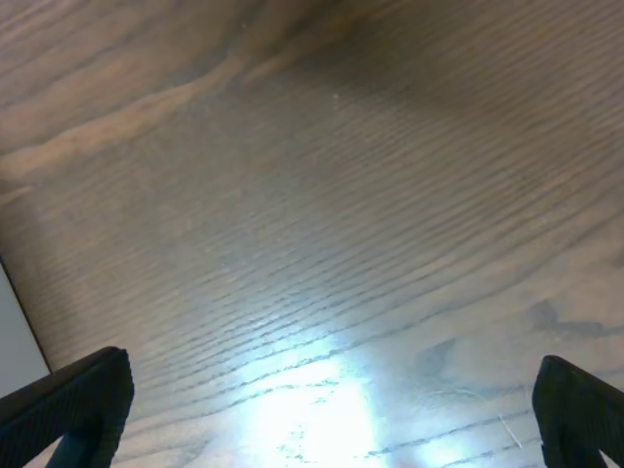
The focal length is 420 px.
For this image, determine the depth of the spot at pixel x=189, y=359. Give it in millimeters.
255
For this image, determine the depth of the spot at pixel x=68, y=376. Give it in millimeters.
82
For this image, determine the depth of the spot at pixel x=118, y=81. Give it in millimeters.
237
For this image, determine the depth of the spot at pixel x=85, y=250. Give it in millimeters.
252
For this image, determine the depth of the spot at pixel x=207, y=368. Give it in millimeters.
255
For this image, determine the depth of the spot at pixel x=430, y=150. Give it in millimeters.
228
